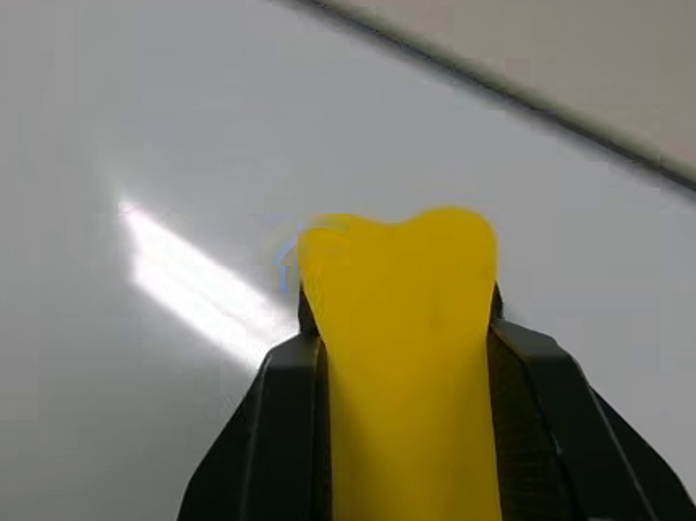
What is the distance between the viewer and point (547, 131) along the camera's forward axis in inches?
5.59

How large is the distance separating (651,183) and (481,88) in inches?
1.68

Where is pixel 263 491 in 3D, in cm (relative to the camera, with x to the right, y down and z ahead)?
(-0.8, 2.3, 6.3)

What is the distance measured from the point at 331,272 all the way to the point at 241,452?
0.038m

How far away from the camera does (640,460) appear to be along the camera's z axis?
2.63 inches

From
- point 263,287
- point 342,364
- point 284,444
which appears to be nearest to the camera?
point 284,444

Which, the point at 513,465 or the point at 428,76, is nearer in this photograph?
the point at 513,465

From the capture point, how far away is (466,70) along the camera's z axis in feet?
0.493

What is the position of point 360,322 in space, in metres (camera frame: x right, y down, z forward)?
(0.002, 0.009, 0.096)

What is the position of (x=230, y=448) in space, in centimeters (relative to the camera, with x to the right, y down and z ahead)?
(-1.3, 2.1, 6.9)

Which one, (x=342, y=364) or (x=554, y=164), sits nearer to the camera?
(x=342, y=364)

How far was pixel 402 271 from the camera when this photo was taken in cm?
9.9

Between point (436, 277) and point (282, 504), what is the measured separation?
0.047m

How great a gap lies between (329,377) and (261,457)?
0.091 feet

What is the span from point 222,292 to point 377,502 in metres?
0.058

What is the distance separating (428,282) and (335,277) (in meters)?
0.014

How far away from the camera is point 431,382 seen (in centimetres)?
9.2

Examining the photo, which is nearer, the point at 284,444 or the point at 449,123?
the point at 284,444

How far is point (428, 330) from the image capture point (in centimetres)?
9.5

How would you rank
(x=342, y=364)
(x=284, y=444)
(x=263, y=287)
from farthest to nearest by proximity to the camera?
(x=263, y=287) > (x=342, y=364) > (x=284, y=444)

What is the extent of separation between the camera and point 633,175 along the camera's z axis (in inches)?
5.40

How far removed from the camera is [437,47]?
0.153 meters

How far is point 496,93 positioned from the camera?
0.483 feet
